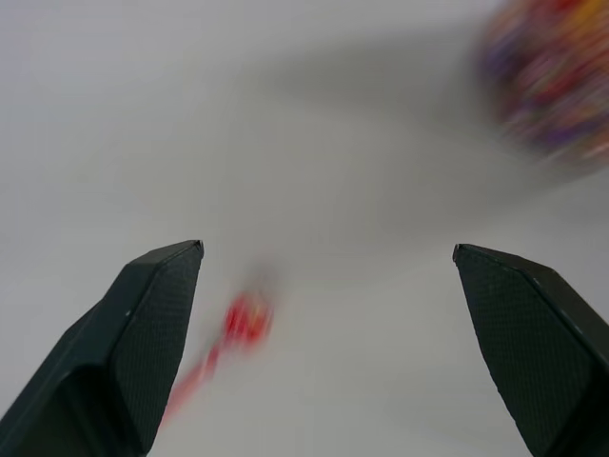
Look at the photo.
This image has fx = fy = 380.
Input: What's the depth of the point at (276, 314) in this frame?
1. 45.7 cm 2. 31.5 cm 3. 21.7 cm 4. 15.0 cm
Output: 3
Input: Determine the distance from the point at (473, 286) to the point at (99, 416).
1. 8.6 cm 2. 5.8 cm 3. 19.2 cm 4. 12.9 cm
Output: 1
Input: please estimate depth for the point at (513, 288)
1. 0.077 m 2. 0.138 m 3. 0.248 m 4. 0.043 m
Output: 1
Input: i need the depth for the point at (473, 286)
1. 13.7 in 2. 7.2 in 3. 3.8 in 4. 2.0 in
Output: 3
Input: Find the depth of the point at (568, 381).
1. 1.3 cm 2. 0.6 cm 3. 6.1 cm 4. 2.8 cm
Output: 3
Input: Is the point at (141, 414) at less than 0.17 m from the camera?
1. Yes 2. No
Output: 1
